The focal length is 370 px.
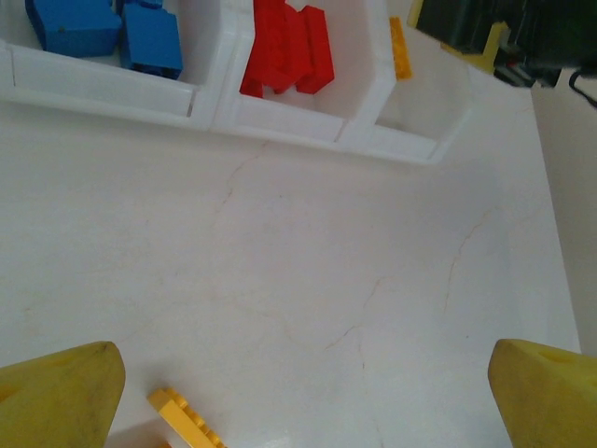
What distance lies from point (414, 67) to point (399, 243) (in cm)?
19.0

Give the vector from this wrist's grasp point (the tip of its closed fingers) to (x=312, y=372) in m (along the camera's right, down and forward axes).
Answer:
(0.010, 0.085, 0.199)

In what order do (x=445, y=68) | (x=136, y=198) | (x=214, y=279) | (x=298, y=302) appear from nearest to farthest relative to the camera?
(x=136, y=198)
(x=214, y=279)
(x=298, y=302)
(x=445, y=68)

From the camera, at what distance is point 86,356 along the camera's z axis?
82 millimetres

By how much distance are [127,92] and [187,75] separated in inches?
1.85

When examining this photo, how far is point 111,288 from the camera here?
22.5 cm

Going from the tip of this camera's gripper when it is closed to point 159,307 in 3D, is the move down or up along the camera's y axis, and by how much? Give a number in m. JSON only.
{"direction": "down", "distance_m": 0.020}

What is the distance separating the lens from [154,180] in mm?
249

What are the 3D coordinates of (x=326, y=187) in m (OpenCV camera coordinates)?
(0.025, -0.033, 0.332)

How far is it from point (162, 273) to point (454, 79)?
1.039ft

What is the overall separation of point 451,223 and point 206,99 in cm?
31.8

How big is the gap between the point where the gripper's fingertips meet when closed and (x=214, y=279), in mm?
179

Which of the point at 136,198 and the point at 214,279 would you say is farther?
the point at 214,279

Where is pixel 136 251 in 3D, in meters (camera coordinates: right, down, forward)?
(-0.105, 0.018, 0.236)

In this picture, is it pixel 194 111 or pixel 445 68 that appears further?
pixel 445 68

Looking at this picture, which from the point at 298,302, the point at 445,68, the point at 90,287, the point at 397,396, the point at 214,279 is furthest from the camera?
the point at 445,68

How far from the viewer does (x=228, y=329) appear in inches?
10.28

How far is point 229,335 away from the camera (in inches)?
10.25

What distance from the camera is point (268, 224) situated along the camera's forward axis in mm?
293

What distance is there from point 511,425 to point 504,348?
0.018 meters

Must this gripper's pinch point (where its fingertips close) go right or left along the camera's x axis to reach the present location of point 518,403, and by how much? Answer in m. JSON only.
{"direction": "right", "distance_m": 0.048}

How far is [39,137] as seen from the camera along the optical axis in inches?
8.52

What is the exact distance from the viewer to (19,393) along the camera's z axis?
0.067 metres

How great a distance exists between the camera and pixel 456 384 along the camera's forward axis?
0.387 metres

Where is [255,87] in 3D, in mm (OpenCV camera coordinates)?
(-33, -102, 275)

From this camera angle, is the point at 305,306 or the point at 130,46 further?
the point at 305,306

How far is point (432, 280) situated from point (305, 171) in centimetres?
18.8
